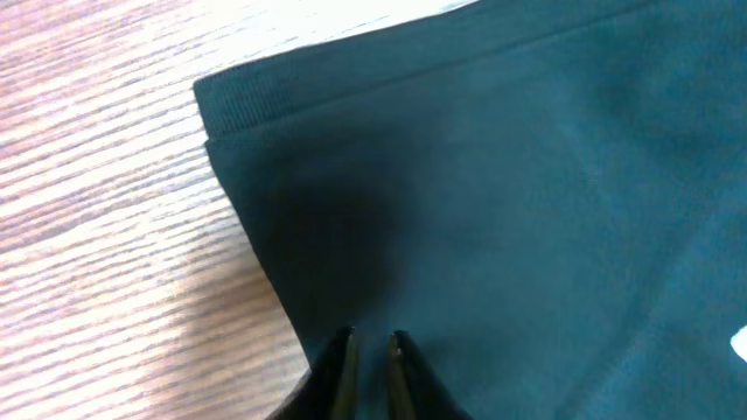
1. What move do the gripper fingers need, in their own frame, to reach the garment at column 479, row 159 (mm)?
right by 32, up by 36 and forward by 37
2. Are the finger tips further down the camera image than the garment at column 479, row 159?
yes
